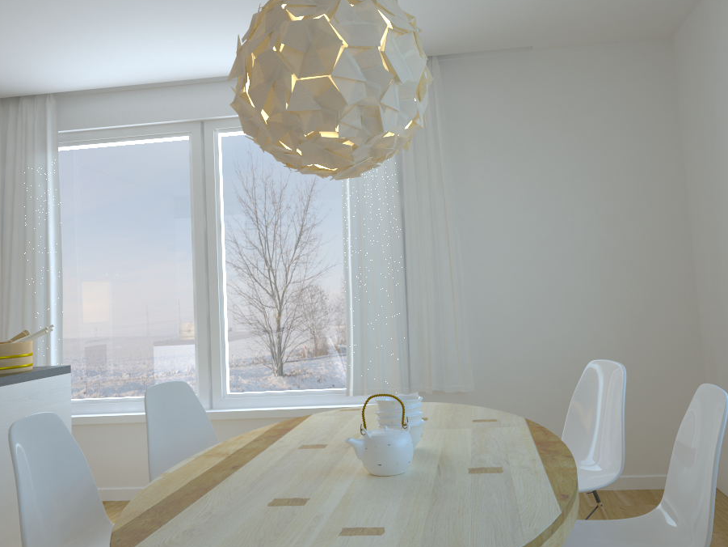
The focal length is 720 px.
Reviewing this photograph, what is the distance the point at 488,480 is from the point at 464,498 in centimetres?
17

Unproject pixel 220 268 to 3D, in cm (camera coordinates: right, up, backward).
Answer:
(-96, 4, -478)

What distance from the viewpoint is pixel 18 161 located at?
4867 mm

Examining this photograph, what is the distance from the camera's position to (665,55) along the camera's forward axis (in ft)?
14.1

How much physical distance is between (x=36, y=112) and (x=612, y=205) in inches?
152

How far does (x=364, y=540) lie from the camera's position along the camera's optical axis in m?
1.45

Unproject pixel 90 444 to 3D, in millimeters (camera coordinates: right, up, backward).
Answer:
(-1785, -1112, -4802)

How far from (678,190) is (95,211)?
3.81 m

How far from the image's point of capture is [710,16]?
361 centimetres

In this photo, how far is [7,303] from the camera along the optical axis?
189 inches

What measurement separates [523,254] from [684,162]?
1115 millimetres

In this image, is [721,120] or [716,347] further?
[716,347]

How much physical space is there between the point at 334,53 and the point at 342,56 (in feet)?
0.08

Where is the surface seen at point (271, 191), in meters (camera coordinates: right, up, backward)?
(-0.61, 0.55, -4.76)

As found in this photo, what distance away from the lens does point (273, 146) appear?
2140 mm

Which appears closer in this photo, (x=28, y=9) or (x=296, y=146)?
(x=296, y=146)

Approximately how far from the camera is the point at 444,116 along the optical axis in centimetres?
444

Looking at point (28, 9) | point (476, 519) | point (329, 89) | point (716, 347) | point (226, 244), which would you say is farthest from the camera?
point (226, 244)

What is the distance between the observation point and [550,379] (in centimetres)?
436

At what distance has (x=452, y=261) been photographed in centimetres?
439

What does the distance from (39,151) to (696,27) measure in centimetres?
421

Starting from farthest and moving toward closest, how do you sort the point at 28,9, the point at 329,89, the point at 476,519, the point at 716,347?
the point at 716,347 > the point at 28,9 > the point at 329,89 > the point at 476,519
